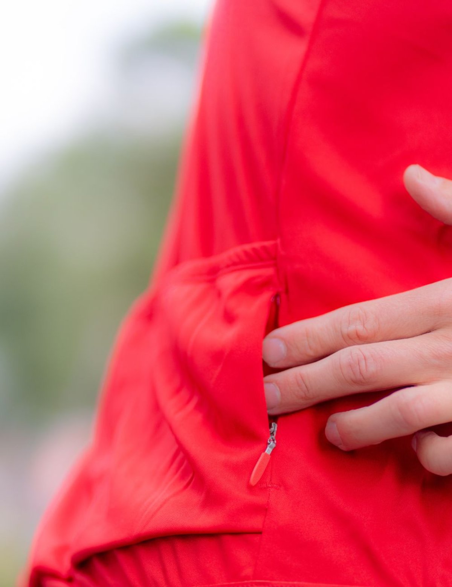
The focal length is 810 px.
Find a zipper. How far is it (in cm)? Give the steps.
Position in the image: (272, 420)
Edges: (253, 485), (278, 292)
Size in pixels = √((278 - 253)² + (485 - 292)²) = 195 px
Actual size ≈ 7.8 cm
Depth = focal length × actual size / size in pixels = 810 × 7.8 / 195 = 32.4 cm
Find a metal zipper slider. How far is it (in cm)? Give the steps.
Position in the image: (264, 456)
Edges: (252, 485), (277, 424)
Size in pixels = √((277 - 252)² + (485 - 424)²) = 66 px
Actual size ≈ 2.6 cm
Depth = focal length × actual size / size in pixels = 810 × 2.6 / 66 = 31.9 cm
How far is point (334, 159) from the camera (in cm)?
33.2
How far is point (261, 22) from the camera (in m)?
0.359
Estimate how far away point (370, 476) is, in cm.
32.1
